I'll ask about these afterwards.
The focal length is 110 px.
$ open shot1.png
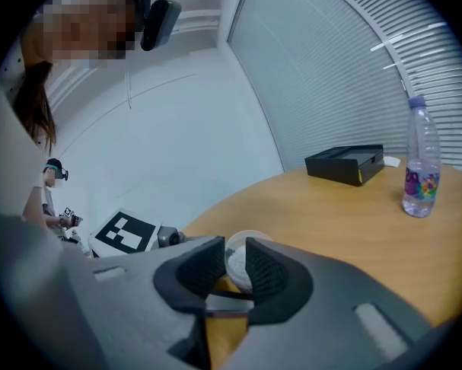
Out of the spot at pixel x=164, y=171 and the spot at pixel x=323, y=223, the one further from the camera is the spot at pixel x=164, y=171.
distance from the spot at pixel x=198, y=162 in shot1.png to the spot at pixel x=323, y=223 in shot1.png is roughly 1168 millimetres
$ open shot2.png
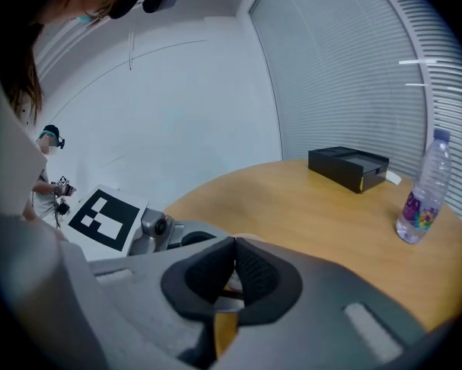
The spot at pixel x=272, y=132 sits 1067 millimetres from the camera.
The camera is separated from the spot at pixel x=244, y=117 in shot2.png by 1057 millimetres.
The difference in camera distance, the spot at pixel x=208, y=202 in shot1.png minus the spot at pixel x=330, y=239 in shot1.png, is 1088 millimetres.
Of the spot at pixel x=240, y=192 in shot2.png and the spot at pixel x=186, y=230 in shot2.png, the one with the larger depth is the spot at pixel x=240, y=192 in shot2.png.
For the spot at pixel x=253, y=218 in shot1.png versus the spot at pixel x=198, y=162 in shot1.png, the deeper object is the spot at pixel x=198, y=162 in shot1.png.
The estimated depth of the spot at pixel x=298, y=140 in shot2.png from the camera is 832 millimetres.
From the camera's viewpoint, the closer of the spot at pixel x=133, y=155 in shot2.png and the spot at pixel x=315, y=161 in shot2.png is the spot at pixel x=315, y=161 in shot2.png.
